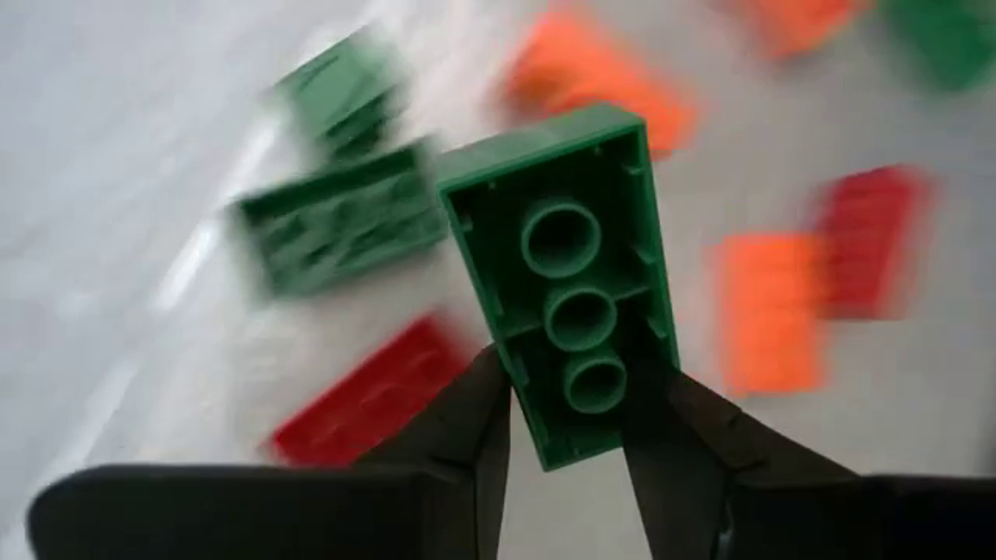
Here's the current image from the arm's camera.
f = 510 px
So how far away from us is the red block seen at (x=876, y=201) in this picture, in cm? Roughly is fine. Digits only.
21

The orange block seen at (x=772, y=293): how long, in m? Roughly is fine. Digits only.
0.06

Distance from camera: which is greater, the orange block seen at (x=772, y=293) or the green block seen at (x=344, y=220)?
orange block

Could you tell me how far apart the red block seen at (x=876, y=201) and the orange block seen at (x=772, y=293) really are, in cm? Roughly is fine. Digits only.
6

